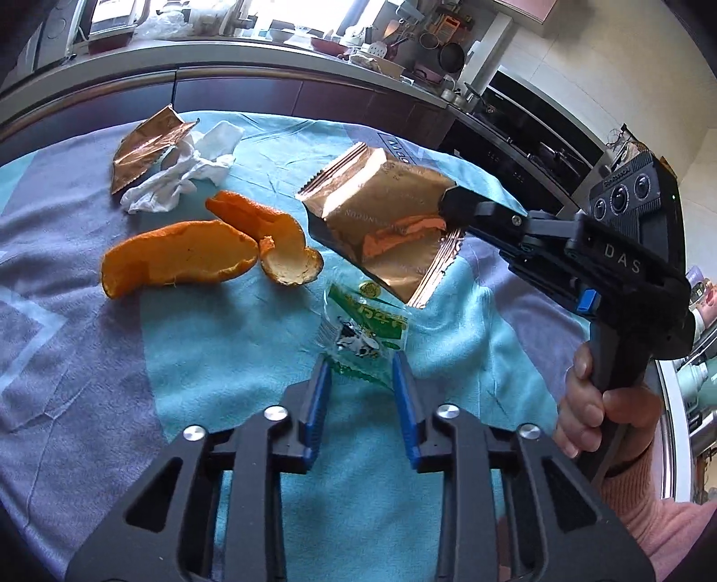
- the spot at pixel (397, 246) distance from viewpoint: 13.8 cm
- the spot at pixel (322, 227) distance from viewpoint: 13.9 cm
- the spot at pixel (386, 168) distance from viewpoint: 14.3 cm
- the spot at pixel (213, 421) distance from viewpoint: 9.3 cm
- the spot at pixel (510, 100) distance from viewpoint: 130.2 cm
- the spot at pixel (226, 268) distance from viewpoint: 12.4 cm
